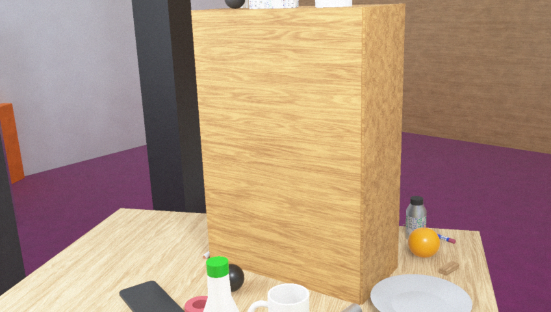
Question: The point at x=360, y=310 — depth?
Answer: 1005 mm

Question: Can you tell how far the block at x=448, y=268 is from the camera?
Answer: 1159 mm

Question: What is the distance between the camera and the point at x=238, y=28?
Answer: 1054 mm

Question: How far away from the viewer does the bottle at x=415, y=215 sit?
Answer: 1295 mm

